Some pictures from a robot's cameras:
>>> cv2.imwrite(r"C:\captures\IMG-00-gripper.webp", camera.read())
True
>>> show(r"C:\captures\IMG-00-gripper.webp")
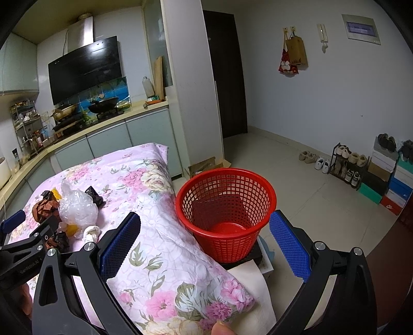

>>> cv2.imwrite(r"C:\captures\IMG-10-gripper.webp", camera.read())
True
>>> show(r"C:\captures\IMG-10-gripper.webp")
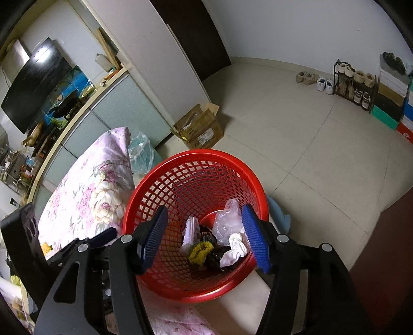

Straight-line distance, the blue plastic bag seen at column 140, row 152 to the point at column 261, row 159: 794 mm.
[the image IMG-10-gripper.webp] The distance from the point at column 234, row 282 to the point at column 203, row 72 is 2182 mm.
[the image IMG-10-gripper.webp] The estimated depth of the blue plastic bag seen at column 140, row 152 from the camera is 1029 mm.
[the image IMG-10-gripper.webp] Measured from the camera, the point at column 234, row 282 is 120 mm away.
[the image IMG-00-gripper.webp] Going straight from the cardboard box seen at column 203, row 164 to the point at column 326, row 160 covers 1331 mm.
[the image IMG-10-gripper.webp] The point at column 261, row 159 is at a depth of 931 mm.
